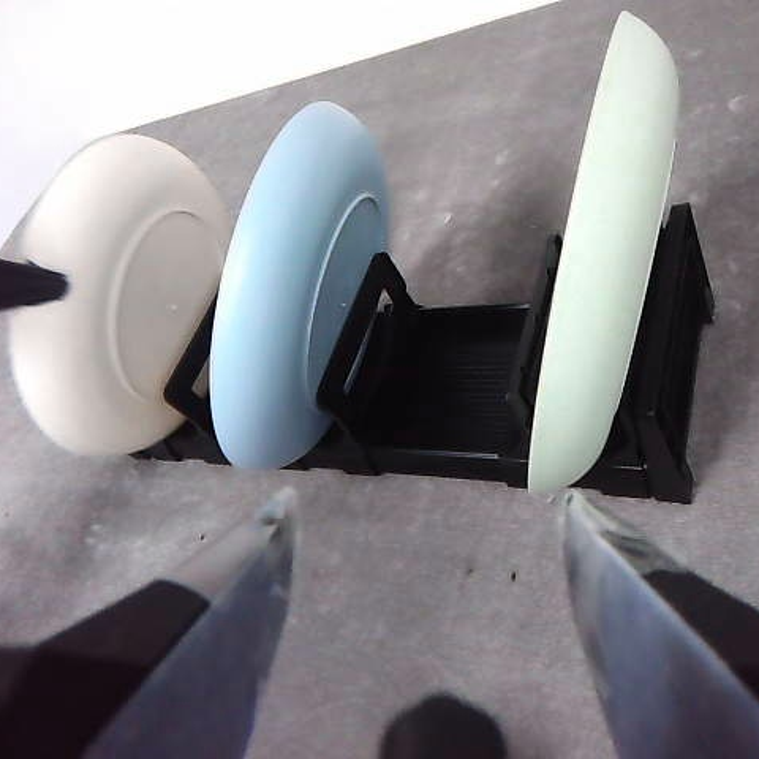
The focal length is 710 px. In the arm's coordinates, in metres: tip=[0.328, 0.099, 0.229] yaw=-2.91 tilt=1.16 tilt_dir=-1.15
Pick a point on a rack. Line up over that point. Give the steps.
Rack: pixel (453, 397)
Spot straight below the gripper: below the image
Gap right in the image ≈ -0.069 m
Gap up in the image ≈ 0.213 m
Image right, in the arm's axes = (cos(yaw), sin(yaw)) = (cos(-2.91), sin(-2.91)) = (-0.973, -0.230)
Image up, in the arm's axes = (-sin(yaw), cos(yaw)) = (0.230, -0.973)
Move = gap right · image right + gap up · image up = -0.069 · (-0.973, -0.230) + 0.213 · (0.230, -0.973) = (0.116, -0.191) m
New position = tip + move = (0.328, 0.099) + (0.116, -0.191) = (0.444, -0.092) m
Length of the move = √(0.116² + (-0.191)²) = 0.223 m
Lined up to begin with (within 0.02 m)? 0.223 ≥ 0.02, so no
